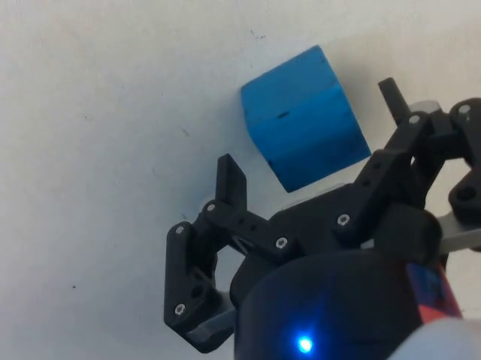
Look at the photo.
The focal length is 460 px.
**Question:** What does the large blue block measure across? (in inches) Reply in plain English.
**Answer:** The real width of the large blue block is roughly 1.9 in.

